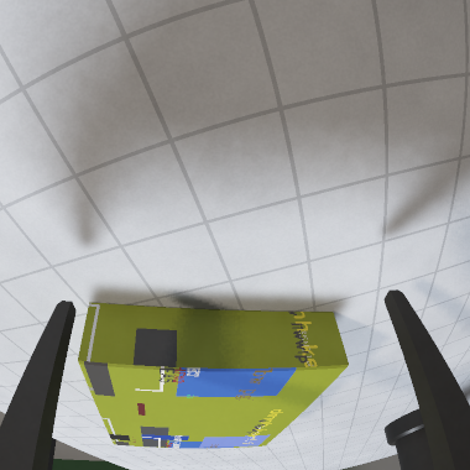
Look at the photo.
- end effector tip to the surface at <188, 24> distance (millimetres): 71
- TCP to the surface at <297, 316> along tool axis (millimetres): 18
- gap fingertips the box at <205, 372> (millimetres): 32
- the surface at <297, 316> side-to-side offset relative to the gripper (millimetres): 28 to the right
